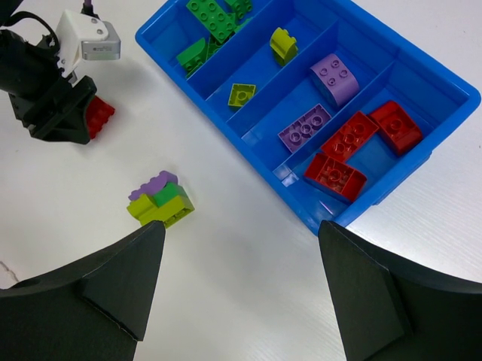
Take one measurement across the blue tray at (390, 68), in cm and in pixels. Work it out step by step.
Real size ≈ 19.4 cm
Edges: (231, 141), (368, 14)
Size in pixels = √((368 − 231)² + (141 − 14)²) = 187 px
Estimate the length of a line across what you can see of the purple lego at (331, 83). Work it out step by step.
Real size ≈ 4.1 cm
Edges: (320, 91), (349, 70)
Size in pixels = √((349 − 320)² + (91 − 70)²) = 36 px
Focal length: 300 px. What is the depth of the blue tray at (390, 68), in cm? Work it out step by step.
Distance = focal length × real size ÷ size in pixels = 300 × 19.4 ÷ 187 = 31.1 cm
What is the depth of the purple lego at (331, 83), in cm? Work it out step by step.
Distance = focal length × real size ÷ size in pixels = 300 × 4.1 ÷ 36 = 34.2 cm
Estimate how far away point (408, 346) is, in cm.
7.0
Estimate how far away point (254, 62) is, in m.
0.414
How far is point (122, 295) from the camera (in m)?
0.098
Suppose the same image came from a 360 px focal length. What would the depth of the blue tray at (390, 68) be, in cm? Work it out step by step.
Distance = focal length × real size ÷ size in pixels = 360 × 19.4 ÷ 187 = 37.3 cm
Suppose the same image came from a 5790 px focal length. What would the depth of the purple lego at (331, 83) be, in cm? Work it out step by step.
Distance = focal length × real size ÷ size in pixels = 5790 × 4.1 ÷ 36 = 659.4 cm
